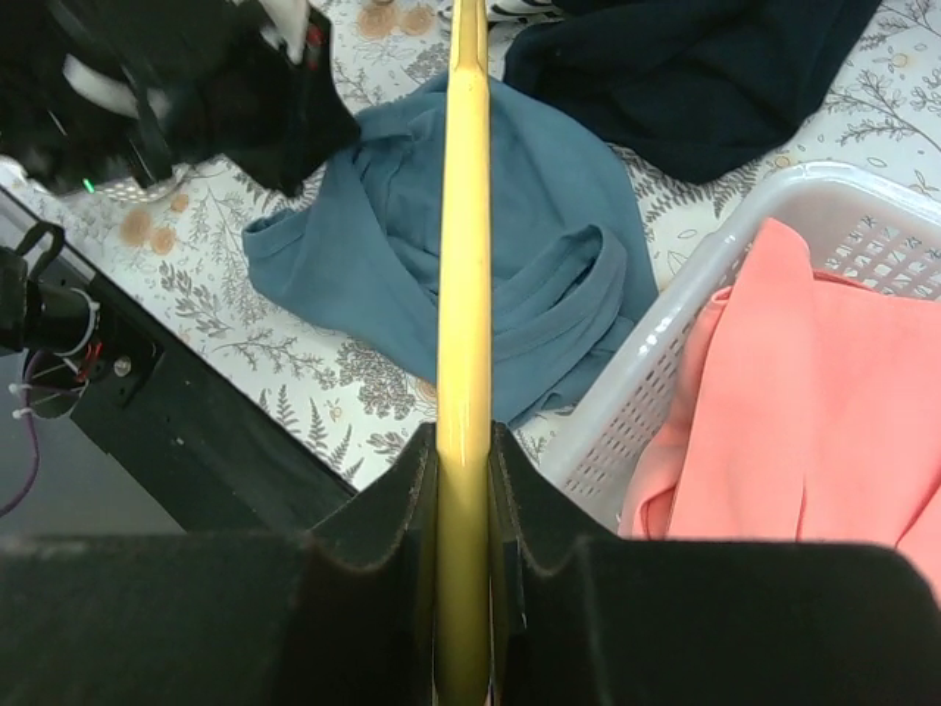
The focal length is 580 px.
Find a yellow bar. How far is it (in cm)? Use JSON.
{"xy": [462, 639], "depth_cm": 10.3}
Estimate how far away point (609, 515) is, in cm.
37.1
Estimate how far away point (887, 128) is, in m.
0.366
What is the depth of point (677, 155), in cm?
37.7
